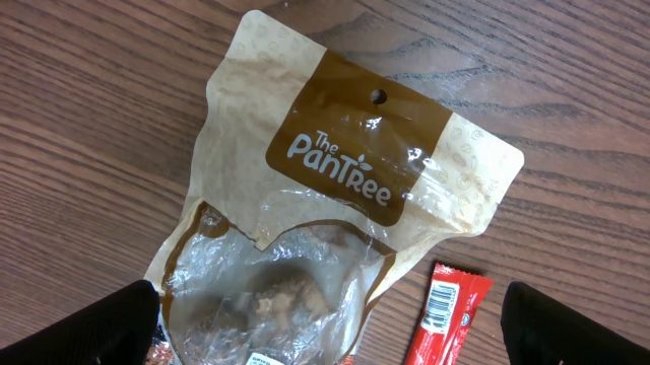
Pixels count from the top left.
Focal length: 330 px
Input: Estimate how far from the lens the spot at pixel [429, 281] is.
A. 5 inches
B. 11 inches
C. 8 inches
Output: C.
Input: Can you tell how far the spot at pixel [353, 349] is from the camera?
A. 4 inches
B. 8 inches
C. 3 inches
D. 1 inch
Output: B.
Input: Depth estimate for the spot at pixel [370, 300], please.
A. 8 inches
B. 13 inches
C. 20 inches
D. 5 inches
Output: A.
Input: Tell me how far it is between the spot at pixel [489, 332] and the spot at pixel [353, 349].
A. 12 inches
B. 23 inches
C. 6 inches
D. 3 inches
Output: D.
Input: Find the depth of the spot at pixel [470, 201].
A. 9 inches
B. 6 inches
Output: B.
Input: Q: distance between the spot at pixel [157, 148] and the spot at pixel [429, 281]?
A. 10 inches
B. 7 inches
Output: B.
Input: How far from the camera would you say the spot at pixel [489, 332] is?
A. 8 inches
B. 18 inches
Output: A.
